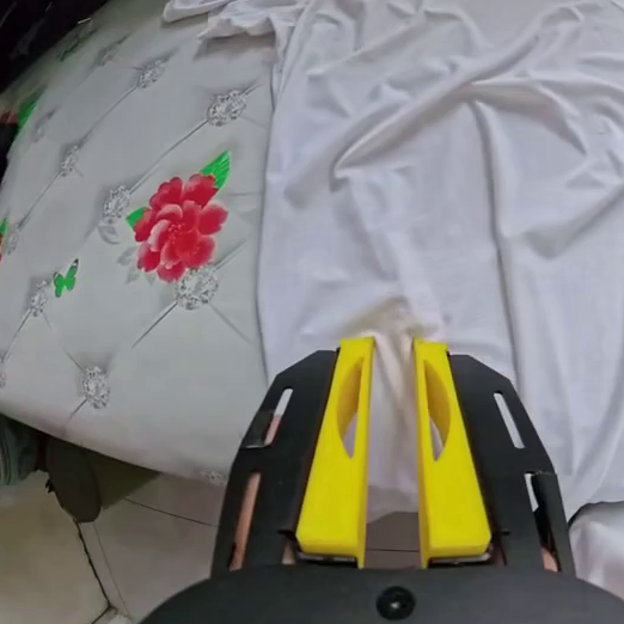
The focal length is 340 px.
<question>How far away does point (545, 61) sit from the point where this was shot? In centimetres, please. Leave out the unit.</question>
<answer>16.9</answer>
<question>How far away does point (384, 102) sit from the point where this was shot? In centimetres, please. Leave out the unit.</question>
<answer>19.6</answer>
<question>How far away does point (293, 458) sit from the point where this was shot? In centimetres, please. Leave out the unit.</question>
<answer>7.7</answer>
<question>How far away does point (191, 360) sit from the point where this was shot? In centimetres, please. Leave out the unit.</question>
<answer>21.6</answer>
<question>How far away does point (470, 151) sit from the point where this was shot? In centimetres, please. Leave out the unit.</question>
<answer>18.0</answer>
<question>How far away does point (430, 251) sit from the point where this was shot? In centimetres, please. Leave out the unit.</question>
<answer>18.1</answer>
